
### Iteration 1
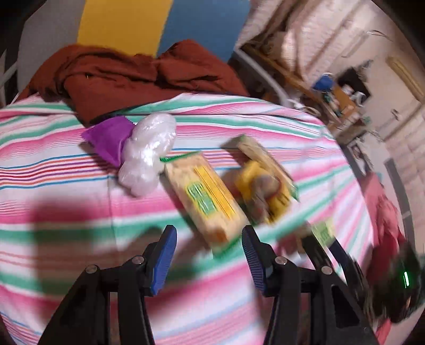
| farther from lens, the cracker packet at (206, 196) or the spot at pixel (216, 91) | spot at pixel (216, 91) |
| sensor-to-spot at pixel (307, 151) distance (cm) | 32 |
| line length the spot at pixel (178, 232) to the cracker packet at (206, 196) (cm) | 4 |
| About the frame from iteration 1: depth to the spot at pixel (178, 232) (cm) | 14 |

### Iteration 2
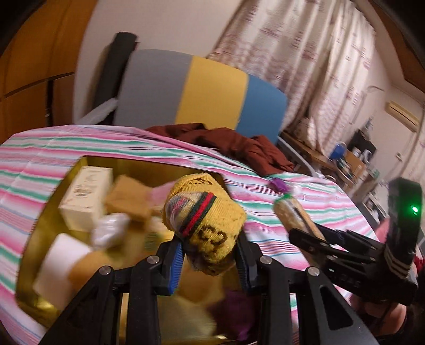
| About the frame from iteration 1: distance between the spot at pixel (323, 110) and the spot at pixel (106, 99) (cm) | 176 |
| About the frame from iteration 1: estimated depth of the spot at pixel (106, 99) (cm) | 14 |
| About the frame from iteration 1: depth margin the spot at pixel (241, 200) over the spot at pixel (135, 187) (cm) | 6 |
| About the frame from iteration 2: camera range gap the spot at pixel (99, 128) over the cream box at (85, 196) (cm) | 23 |
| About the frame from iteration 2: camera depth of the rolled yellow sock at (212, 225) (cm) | 9 |
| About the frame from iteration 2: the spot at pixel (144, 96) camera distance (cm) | 78 |
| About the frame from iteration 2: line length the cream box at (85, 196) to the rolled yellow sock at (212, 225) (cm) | 18 |
